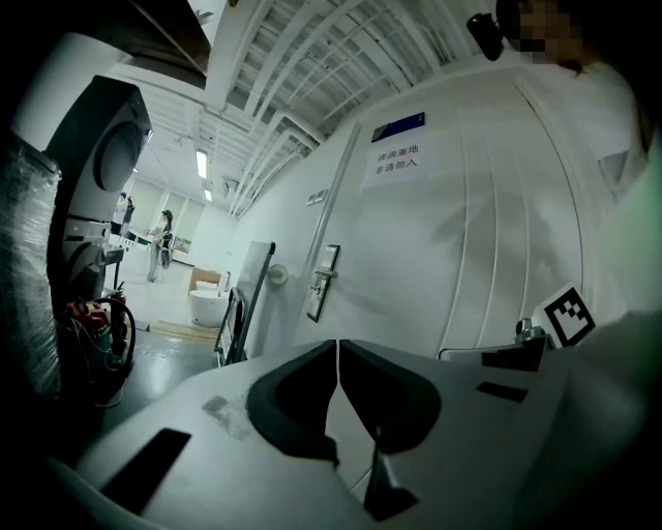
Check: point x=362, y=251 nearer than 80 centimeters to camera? Yes
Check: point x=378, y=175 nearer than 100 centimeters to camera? Yes
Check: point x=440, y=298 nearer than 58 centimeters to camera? Yes
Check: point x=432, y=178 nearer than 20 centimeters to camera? No
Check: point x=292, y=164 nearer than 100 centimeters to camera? No
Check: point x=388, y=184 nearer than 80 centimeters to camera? Yes
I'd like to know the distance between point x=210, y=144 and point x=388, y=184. 318 centimeters
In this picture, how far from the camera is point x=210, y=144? 185 centimeters
